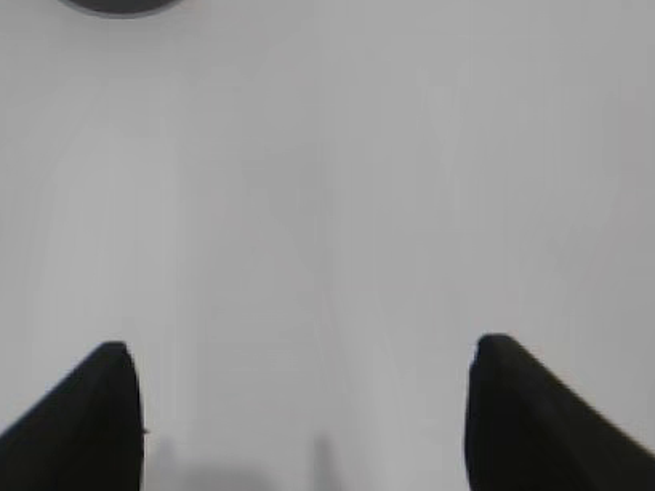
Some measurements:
| the point at x=276, y=71 z-depth | 399 mm |
| camera depth of the point at x=10, y=141 | 362 mm |
| dist the point at x=652, y=333 to the point at x=516, y=53 | 169 mm |
| the point at x=52, y=360 z-depth | 303 mm |
| the point at x=652, y=333 z distance from camera | 330 mm |
| Euclidean distance the point at x=276, y=71 to the point at x=489, y=115 | 110 mm |
